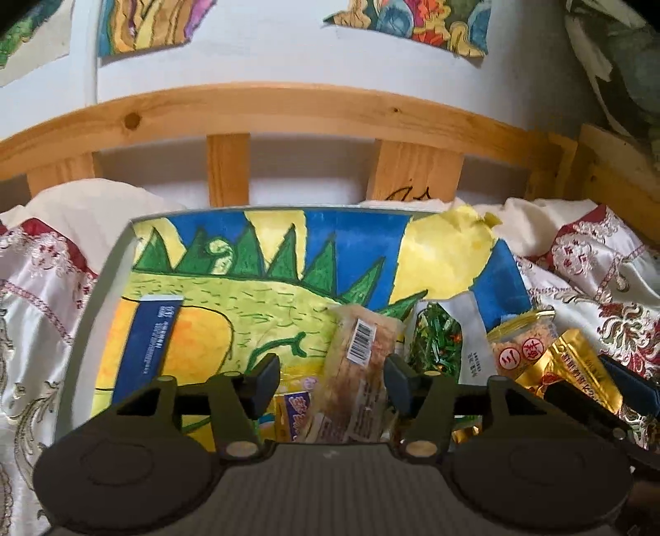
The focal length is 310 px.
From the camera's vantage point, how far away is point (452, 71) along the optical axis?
32.3cm

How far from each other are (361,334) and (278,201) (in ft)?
0.759

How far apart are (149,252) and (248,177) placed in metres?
0.132

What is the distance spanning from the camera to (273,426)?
0.551 ft

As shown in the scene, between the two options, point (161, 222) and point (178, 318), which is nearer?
point (178, 318)

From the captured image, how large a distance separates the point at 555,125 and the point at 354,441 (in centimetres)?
58.7

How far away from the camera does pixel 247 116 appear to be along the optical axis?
26.4 centimetres

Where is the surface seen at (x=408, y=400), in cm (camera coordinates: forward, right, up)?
(9.7, 2.6, -3.9)

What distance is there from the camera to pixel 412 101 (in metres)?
0.285

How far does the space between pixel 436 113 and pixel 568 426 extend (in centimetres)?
34.0

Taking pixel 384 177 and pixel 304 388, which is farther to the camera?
pixel 384 177

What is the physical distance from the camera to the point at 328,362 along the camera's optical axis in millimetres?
176

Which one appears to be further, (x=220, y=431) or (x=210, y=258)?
(x=210, y=258)

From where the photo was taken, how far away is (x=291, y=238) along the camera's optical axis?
26.8 cm

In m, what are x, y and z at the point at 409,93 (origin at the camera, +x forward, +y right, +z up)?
(0.336, 0.102, 0.254)

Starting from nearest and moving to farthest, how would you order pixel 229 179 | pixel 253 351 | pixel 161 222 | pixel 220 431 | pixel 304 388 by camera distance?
1. pixel 220 431
2. pixel 304 388
3. pixel 253 351
4. pixel 161 222
5. pixel 229 179

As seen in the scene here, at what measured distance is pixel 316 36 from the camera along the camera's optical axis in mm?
274

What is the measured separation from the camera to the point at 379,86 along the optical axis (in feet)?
1.069

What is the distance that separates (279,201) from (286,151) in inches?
2.52

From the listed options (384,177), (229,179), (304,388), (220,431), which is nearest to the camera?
(220,431)

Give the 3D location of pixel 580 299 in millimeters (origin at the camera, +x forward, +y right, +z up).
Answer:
(211, 226, -12)

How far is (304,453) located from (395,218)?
24.4cm

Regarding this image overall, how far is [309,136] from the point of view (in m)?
0.311
